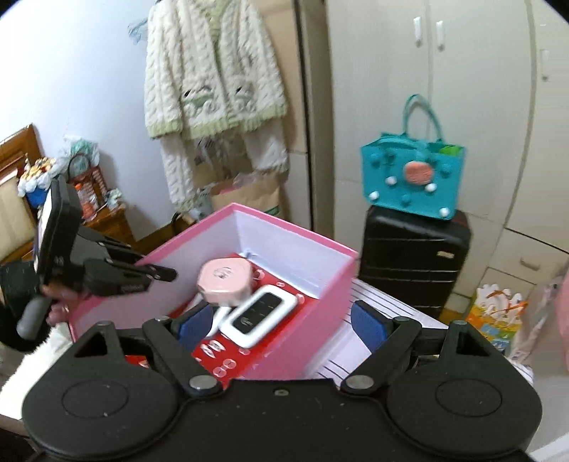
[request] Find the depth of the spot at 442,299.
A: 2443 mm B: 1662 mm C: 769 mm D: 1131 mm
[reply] C
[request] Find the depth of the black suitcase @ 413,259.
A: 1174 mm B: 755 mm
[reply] B
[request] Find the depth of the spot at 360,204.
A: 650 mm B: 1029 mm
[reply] B
